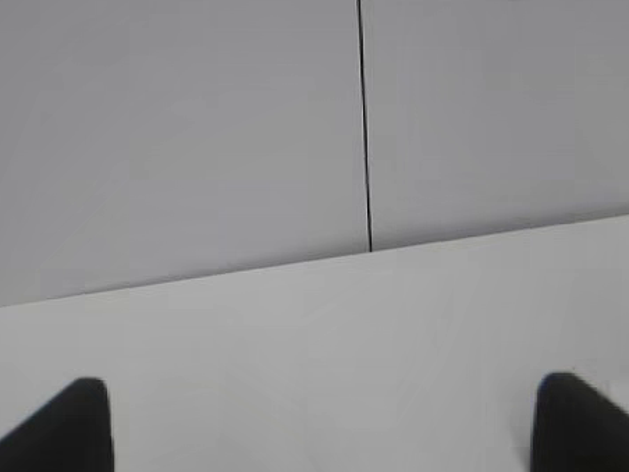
depth of point (x=56, y=337)
Answer in m. -> Roughly 0.617 m
Compute the norm of the vector from point (x=395, y=166) to point (x=127, y=330). Answer in m. -> Roughly 0.283 m
Could you estimate how far point (x=4, y=123) is from the camera? Answer in m. -> Roughly 0.558 m
Give the depth of point (x=127, y=330) relative to the camera. Answer in m. -> Roughly 0.615 m
please estimate depth for point (x=395, y=166)
Answer in m. -> Roughly 0.619 m
Point (x=245, y=109) is how far from the camera? Answer in m. -> Roughly 0.572 m
Checking: how far is point (x=112, y=164) from my camera right now? Answer in m. -> Roughly 0.589 m
